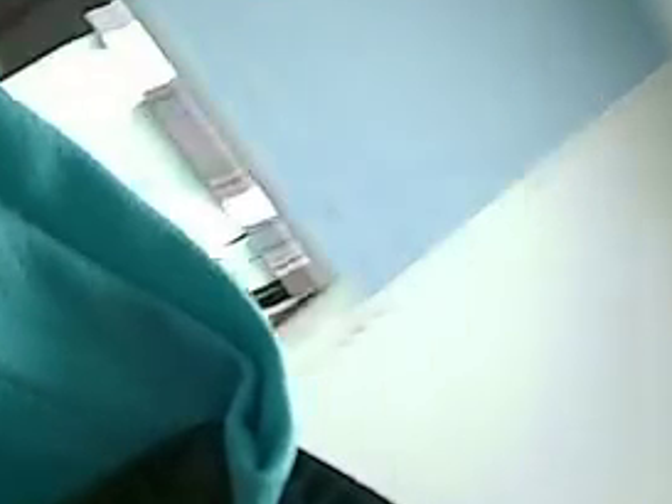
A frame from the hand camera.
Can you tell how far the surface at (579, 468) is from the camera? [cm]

319.8 centimetres

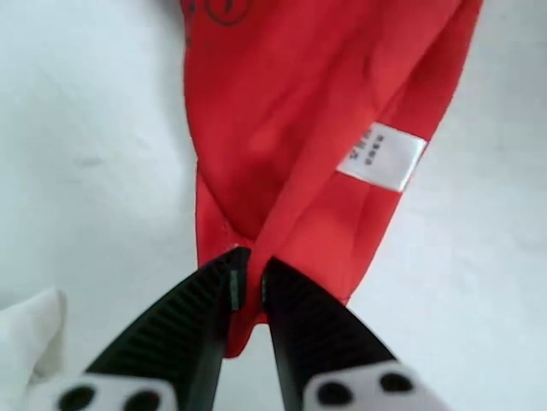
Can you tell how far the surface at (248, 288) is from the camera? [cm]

12.9 centimetres

